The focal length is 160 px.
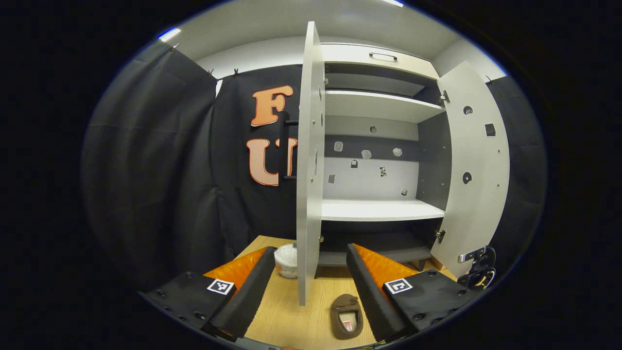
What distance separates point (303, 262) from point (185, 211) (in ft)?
2.861

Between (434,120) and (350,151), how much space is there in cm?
45.5

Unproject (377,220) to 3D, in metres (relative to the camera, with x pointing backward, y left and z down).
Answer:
(-0.442, -0.211, 0.152)

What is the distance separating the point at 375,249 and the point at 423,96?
2.736 feet

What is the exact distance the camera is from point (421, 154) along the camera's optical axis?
629 millimetres

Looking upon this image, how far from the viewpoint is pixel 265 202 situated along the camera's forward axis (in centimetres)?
95.0

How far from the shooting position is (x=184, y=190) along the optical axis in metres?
0.705

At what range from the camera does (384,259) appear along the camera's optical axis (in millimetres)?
104

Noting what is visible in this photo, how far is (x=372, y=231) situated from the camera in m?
0.702

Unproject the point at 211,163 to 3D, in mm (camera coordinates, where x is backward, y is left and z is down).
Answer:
(-910, 683, -113)

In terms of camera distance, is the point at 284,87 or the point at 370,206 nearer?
the point at 370,206

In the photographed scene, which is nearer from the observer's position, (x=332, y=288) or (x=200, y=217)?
(x=332, y=288)

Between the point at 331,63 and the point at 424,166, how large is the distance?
2.195 feet

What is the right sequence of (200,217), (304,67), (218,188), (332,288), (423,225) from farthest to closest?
(218,188) → (200,217) → (423,225) → (332,288) → (304,67)

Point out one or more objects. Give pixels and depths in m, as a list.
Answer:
- small white pot [286,260]: 0.496 m

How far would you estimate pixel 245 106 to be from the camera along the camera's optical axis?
897 mm

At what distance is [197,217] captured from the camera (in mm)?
752

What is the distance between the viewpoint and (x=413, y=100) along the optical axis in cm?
42.1
